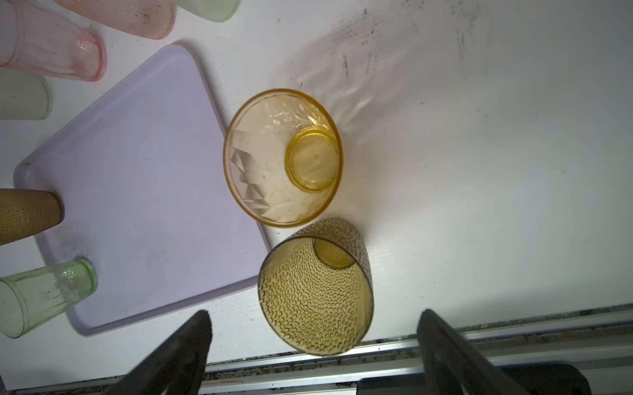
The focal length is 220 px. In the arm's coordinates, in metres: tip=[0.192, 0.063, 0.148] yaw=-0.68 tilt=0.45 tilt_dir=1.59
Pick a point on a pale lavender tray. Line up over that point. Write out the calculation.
Pale lavender tray: at (170, 242)
Going straight down, the gripper lands at: (356, 232)
Gap right in the picture ≈ -0.239 m
Gap up in the picture ≈ -0.030 m
Picture right, in the arm's axes = (cos(yaw), sin(yaw)) = (cos(-0.68), sin(-0.68)) = (0.778, -0.629)
Picture up, in the arm's axes = (-sin(yaw), cos(yaw)) = (0.629, 0.778)
Move = gap right × picture right + gap up × picture up = -0.239 × (0.778, -0.629) + (-0.030) × (0.629, 0.778) = (-0.205, 0.127) m
Goal = tip + move = (0.192, 0.063) + (-0.205, 0.127) = (-0.013, 0.190) m
Length of the move = √((-0.205)² + 0.127²) = 0.241 m
Lined up to begin with (within 0.02 m)? 0.241 ≥ 0.02, so no
